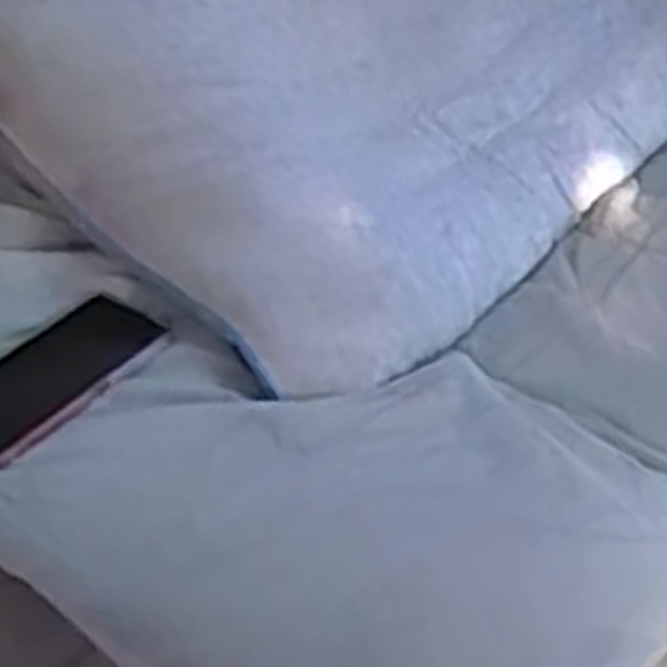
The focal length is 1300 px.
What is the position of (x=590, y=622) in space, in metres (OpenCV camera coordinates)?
(0.143, 0.161, 0.714)

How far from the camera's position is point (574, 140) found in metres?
1.140

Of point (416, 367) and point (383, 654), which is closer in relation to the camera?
point (383, 654)

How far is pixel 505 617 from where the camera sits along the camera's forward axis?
0.717m

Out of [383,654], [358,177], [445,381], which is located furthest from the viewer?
[358,177]

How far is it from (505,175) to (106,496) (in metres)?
0.484

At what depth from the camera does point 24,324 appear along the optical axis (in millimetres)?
937

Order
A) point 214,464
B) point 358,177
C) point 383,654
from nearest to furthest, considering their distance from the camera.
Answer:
point 383,654 < point 214,464 < point 358,177

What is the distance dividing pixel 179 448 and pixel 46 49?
0.335 meters

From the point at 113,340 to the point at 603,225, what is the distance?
1.418ft

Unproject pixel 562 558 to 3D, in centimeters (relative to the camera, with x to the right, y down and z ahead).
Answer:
(13.4, 13.2, 75.1)

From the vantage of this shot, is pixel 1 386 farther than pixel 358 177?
No

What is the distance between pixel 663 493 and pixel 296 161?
35.8 centimetres

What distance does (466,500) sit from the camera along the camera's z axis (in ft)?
2.610

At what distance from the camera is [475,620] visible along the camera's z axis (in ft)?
2.357

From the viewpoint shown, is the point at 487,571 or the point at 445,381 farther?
the point at 445,381

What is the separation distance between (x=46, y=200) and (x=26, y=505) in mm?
286

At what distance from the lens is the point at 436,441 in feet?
2.781

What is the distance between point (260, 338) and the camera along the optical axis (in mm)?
902

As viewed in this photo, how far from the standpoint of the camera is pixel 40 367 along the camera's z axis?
2.967ft

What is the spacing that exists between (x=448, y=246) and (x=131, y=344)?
269 mm

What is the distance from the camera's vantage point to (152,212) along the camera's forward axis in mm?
931

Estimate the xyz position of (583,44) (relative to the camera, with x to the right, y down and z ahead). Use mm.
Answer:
(227, -262, 1173)
